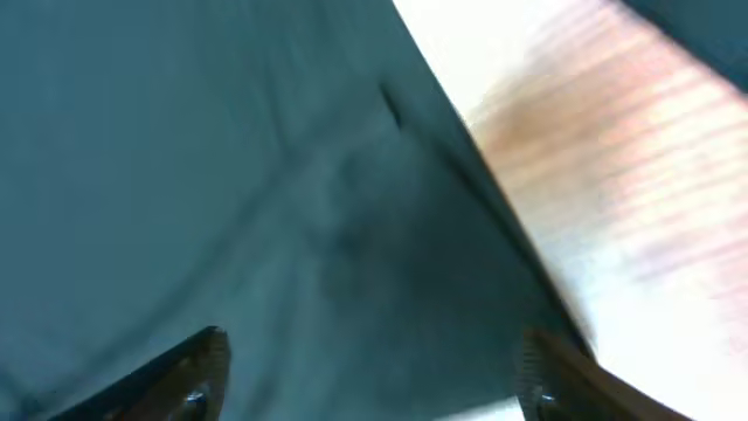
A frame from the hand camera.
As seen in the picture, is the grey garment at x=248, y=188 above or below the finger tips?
above
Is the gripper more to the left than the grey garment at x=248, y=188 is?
no
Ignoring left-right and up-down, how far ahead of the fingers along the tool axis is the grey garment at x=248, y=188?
91 mm
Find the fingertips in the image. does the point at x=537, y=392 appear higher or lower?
lower
